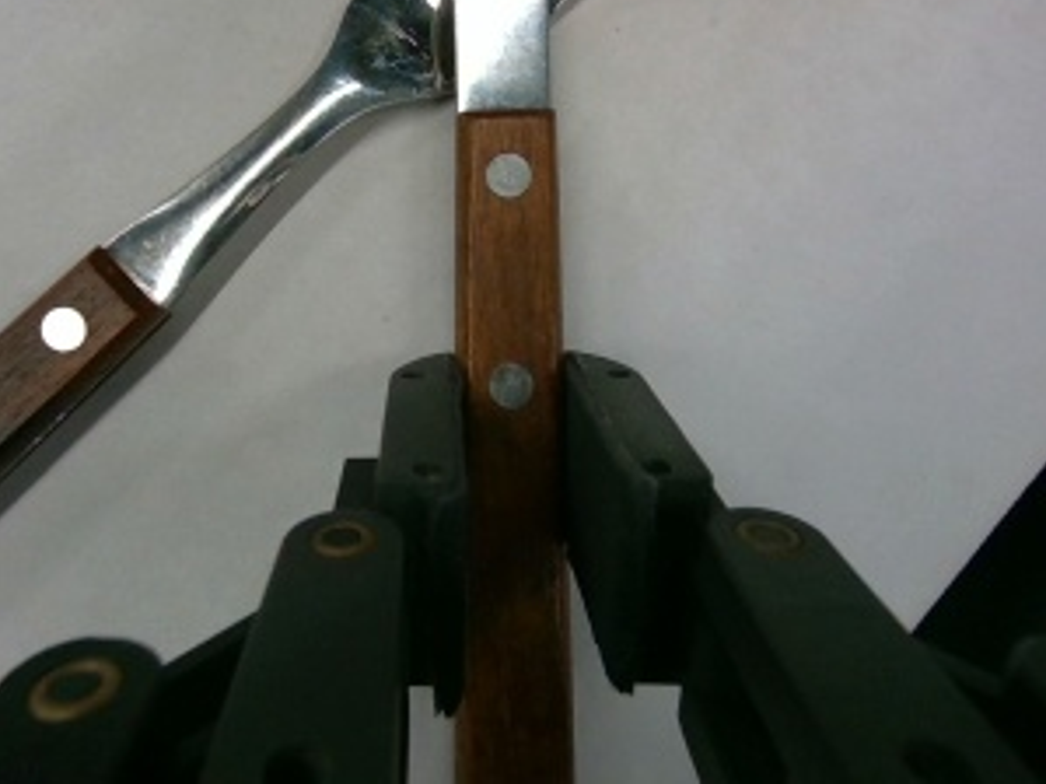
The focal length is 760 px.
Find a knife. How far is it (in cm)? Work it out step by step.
Position in the image: (509, 260)
Edges: (463, 364), (557, 364)
Apparent size = 557 - 463 = 94 px
Physical size ≈ 1.1 cm
Depth = focal length × physical size / apparent size = 760 × 1.1 / 94 = 8.9 cm
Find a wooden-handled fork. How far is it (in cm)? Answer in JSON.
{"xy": [232, 190], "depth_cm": 11.0}
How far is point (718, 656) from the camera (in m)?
0.064
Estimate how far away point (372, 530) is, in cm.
6.5
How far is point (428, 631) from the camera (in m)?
0.069
